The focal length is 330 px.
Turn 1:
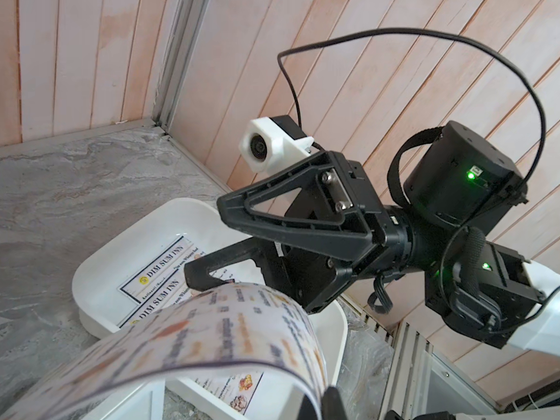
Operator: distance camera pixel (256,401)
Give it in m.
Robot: 0.459 m
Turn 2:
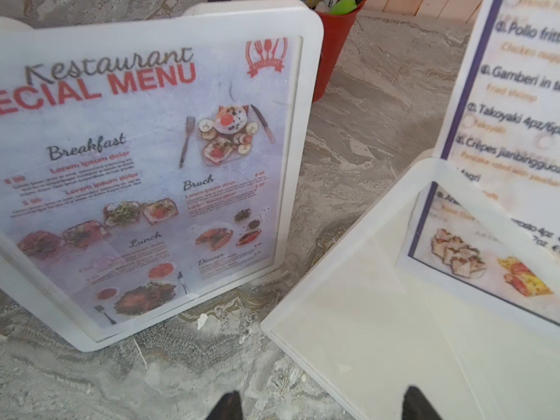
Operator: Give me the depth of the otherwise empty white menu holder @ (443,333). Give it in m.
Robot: 0.169 m
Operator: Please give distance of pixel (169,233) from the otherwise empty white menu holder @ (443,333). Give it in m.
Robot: 0.167 m
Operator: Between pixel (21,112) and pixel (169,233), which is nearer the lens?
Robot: Pixel (21,112)
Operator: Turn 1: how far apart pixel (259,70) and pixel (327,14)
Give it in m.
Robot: 0.166 m
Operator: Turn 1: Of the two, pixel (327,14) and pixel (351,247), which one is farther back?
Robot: Pixel (327,14)
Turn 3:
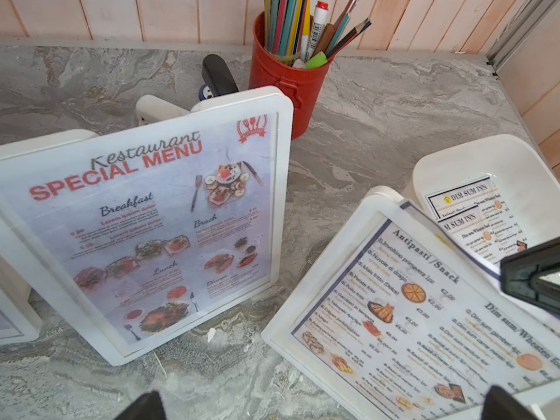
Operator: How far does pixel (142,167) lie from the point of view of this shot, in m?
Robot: 0.185 m
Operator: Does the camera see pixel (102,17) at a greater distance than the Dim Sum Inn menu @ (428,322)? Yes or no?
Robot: Yes
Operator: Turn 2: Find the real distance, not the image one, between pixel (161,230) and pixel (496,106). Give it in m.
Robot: 0.178 m
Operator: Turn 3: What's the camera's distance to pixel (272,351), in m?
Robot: 0.335 m
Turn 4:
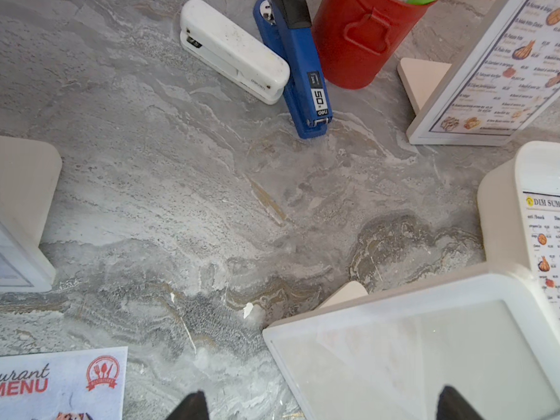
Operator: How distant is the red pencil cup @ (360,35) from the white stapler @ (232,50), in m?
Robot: 0.115 m
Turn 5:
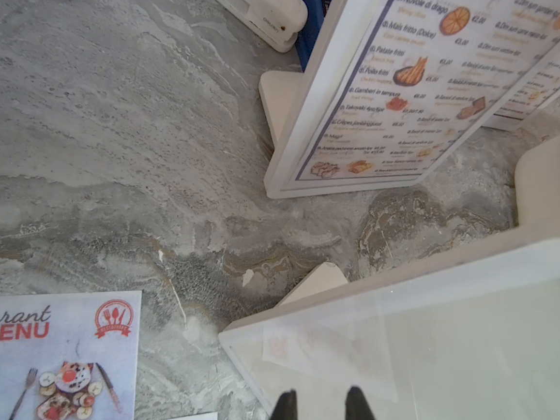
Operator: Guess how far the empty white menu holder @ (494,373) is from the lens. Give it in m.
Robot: 0.092 m
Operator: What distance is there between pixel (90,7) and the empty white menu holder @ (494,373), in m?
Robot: 0.316 m
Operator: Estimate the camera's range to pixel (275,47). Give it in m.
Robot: 0.294 m
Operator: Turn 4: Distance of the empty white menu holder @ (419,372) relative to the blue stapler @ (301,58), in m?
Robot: 0.264 m
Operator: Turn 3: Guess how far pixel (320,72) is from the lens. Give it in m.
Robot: 0.359 m
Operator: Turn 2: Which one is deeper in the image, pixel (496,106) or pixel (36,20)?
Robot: Pixel (36,20)
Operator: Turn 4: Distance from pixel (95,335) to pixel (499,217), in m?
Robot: 0.386 m
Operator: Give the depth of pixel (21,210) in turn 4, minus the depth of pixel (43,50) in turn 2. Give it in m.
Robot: 0.148 m
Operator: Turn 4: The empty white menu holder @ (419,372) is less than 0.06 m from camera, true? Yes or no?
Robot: No
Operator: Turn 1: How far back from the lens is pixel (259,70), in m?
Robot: 0.669 m
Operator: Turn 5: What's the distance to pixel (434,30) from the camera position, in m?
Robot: 0.154 m
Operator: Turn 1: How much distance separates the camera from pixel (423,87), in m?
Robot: 0.544 m
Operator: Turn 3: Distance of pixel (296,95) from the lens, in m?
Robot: 0.373 m
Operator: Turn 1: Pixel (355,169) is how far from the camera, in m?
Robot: 0.205 m
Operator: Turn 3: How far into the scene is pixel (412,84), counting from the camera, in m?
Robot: 0.549 m
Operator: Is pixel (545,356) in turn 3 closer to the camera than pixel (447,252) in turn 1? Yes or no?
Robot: Yes
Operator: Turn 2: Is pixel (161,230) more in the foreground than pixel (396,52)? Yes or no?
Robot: Yes
